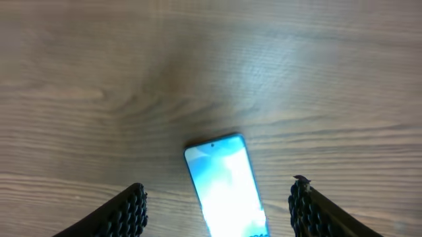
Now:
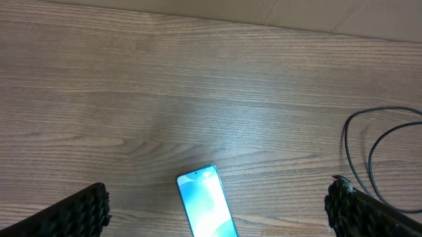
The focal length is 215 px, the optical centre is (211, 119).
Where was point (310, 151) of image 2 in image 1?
[398, 118]
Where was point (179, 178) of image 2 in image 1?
[187, 151]
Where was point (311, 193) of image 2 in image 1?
[384, 180]
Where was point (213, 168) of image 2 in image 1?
[239, 139]
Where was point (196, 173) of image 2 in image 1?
[212, 145]
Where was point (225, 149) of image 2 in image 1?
[260, 110]
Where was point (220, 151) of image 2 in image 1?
[252, 112]
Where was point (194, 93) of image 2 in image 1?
[214, 13]
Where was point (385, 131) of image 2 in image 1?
out of view
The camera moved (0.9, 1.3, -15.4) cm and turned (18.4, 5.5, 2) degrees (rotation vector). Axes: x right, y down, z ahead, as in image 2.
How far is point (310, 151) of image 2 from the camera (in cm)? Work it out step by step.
Same point in image 1: (398, 118)
Lens distortion: small
Without the rotation = (398, 118) rotated by (-18.4, -5.5, -2) degrees = (373, 181)
Shift in x = 373 − 310 = 63 px
Pixels from centre = 373 − 211 = 162 px
Depth = (focal length × move right − pixels from centre × move ahead) / shift = (215 × 0.9 − 162 × (-15.4)) / 63 = (193.5 − (-2494.8)) / 63 = 2688.3 / 63 = 42.7 cm
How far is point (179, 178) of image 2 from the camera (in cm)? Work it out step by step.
Same point in image 1: (187, 151)
Lens distortion: small
Without the rotation = (187, 151) rotated by (-18.4, -5.5, -2) degrees = (164, 231)
Shift in y = 231 − 178 = 53 px
Pixels from centre = 231 − 119 = 112 px
Depth = (focal length × move down − pixels from centre × move ahead) / shift = (215 × 1.3 − 112 × (-15.4)) / 53 = (279.5 − (-1724.8)) / 53 = 2004.3 / 53 = 37.8 cm
